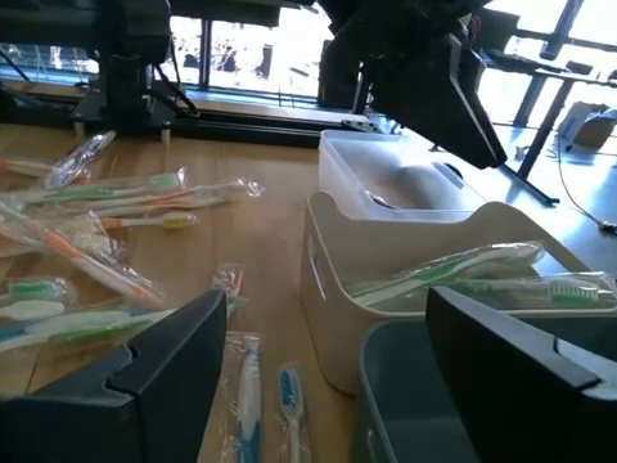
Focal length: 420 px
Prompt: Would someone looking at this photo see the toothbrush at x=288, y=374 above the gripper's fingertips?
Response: no

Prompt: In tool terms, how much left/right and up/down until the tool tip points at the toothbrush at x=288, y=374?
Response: 1.5 cm left, then 12.0 cm down

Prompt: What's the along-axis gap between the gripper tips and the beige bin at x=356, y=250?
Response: 23.7 cm

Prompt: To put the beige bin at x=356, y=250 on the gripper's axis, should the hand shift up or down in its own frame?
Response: down

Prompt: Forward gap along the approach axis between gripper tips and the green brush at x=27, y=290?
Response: 15.3 cm

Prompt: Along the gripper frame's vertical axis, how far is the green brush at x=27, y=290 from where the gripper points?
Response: 8.1 cm down

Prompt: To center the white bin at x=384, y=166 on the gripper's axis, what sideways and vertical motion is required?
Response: 10.3 cm right, then 5.4 cm down

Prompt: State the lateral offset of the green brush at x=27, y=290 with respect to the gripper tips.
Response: 19.3 cm left

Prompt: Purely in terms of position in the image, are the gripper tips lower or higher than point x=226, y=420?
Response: higher

